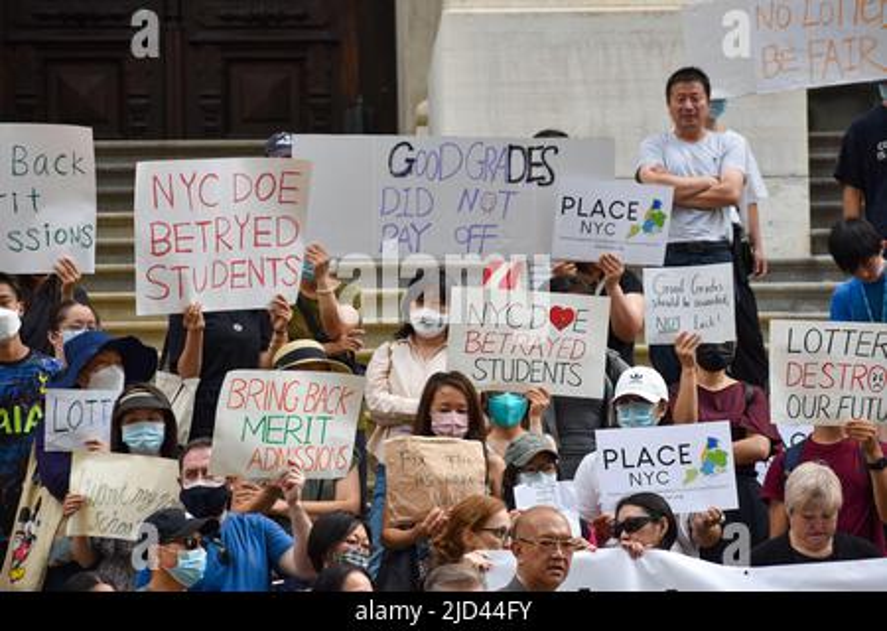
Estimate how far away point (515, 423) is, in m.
13.242
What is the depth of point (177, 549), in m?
11.578
